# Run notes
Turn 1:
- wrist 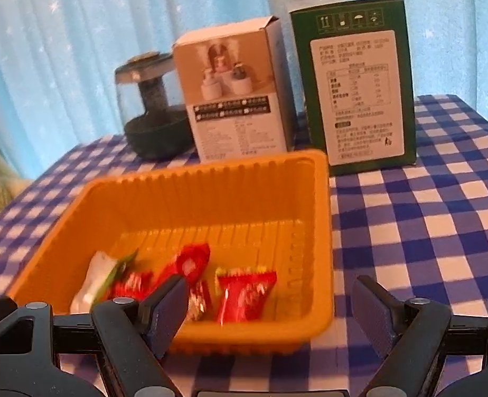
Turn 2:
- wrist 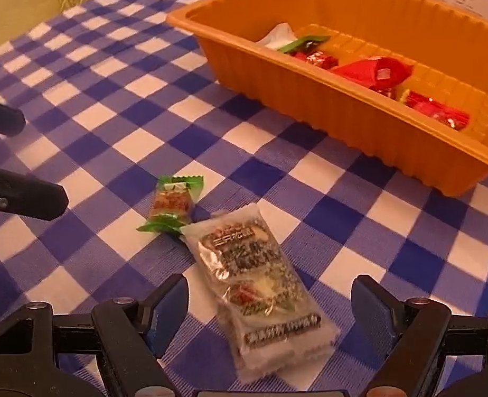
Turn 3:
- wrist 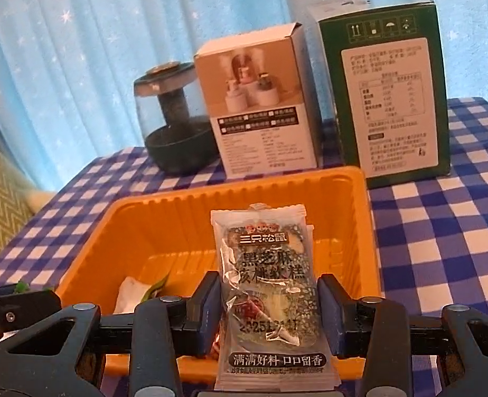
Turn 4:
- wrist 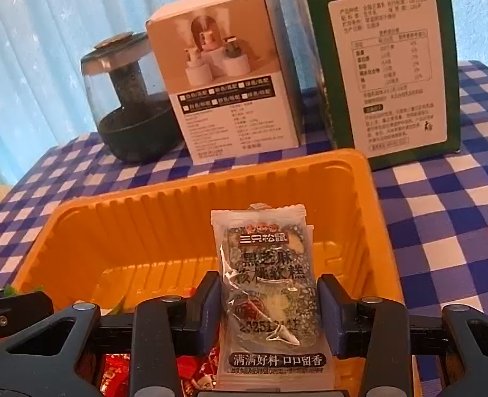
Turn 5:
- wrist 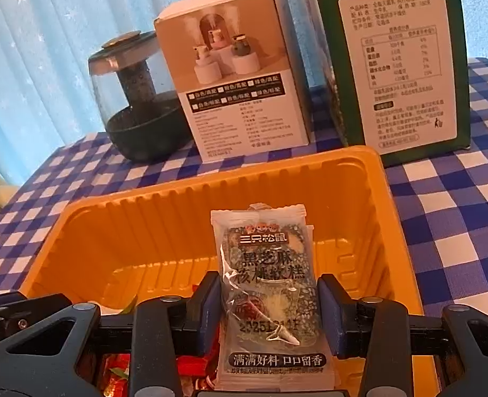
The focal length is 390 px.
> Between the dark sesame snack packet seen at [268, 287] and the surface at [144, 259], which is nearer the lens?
the dark sesame snack packet seen at [268, 287]
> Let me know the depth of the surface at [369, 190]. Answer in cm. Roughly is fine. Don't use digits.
twenty-five centimetres
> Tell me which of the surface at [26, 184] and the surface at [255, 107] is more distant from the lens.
the surface at [26, 184]
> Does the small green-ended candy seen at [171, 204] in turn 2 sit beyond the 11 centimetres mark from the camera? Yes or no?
yes
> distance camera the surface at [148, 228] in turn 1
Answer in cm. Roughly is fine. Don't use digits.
forty-five centimetres
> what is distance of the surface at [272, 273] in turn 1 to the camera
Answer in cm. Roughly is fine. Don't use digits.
thirty-two centimetres
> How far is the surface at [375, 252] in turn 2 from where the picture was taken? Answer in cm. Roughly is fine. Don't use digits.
twenty-one centimetres
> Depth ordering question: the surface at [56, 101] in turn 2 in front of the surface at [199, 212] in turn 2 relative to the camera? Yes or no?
no
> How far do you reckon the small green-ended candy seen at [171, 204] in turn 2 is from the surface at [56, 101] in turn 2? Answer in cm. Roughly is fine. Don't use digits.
eighteen centimetres
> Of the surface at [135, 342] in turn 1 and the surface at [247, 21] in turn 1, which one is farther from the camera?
the surface at [247, 21] in turn 1
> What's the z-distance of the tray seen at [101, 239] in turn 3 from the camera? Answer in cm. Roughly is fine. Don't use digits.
thirty-nine centimetres
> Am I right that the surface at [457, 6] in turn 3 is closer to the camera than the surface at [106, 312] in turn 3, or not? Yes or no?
no
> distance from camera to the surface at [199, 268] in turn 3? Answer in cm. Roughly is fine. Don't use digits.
forty centimetres
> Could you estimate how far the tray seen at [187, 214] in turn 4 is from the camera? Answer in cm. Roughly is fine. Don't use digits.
thirty-one centimetres
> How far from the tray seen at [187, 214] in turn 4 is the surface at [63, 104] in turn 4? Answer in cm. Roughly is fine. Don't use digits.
eighty centimetres
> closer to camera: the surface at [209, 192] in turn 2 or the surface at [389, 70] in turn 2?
the surface at [209, 192] in turn 2
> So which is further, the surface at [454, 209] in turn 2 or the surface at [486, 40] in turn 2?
the surface at [486, 40] in turn 2
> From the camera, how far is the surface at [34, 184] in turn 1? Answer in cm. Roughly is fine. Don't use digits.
sixty-eight centimetres
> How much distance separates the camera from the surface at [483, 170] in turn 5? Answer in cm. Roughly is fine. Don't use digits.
thirty-one centimetres
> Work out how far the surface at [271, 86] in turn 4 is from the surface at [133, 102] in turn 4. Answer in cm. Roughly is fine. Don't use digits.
twenty-one centimetres
